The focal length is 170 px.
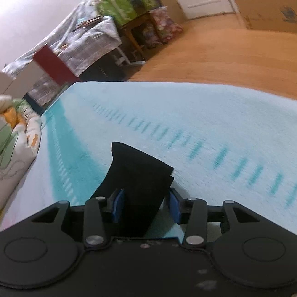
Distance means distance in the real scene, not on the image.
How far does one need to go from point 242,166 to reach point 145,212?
0.098 meters

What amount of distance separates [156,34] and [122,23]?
458mm

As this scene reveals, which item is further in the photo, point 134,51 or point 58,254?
point 134,51

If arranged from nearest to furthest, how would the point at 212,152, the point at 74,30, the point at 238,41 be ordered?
the point at 212,152
the point at 238,41
the point at 74,30

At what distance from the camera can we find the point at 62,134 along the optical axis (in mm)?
449

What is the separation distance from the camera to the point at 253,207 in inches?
4.52

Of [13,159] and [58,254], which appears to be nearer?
[58,254]

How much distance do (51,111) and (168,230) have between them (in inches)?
32.99

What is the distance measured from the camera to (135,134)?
25.7cm

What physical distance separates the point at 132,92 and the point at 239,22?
171.1 cm

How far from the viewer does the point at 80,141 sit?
0.350 meters

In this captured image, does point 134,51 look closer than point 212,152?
No

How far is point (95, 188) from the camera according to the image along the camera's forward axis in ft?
0.759

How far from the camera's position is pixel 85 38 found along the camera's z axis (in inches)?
41.89

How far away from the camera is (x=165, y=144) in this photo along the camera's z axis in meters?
0.211

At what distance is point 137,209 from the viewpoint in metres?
0.142

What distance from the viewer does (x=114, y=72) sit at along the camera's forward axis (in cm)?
146.7

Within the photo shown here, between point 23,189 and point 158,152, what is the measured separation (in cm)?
45.5

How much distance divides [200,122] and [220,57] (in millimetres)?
1024

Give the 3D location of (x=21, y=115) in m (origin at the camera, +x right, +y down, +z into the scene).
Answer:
(-0.641, -0.168, 0.671)

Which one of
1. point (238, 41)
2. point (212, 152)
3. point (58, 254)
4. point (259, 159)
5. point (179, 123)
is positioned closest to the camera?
point (58, 254)

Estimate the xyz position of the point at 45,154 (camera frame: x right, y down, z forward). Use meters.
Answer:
(-0.304, 0.018, 0.437)

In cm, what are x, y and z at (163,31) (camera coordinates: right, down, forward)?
(16.5, -125.9, 149.7)
